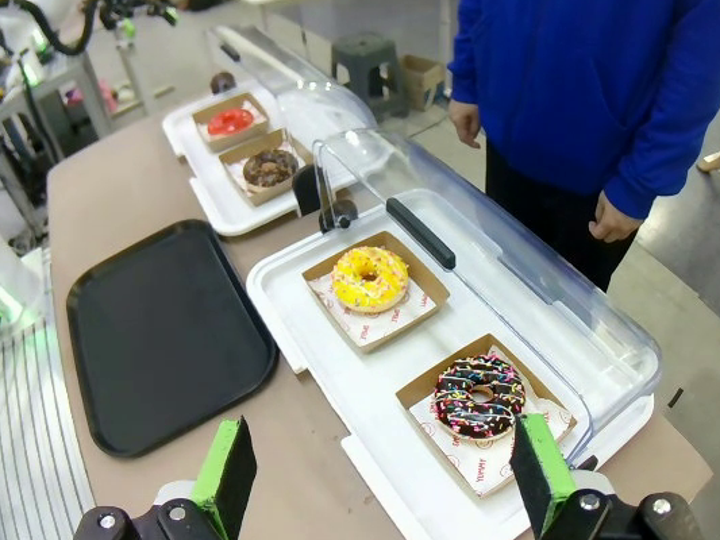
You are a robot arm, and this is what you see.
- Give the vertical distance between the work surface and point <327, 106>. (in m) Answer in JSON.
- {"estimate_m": 0.176}
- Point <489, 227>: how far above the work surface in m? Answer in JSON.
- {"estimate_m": 0.166}
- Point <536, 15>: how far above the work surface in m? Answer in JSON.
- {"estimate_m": 0.283}
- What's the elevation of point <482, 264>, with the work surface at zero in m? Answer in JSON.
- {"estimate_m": 0.171}
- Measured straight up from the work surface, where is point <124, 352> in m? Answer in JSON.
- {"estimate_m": 0.000}
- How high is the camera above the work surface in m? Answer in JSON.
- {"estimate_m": 0.481}
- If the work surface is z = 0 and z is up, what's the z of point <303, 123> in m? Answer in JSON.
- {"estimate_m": 0.172}
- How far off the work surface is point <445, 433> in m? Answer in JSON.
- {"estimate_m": 0.017}
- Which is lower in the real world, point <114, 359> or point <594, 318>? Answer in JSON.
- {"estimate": "point <114, 359>"}
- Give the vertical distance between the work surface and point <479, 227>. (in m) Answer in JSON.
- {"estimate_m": 0.170}
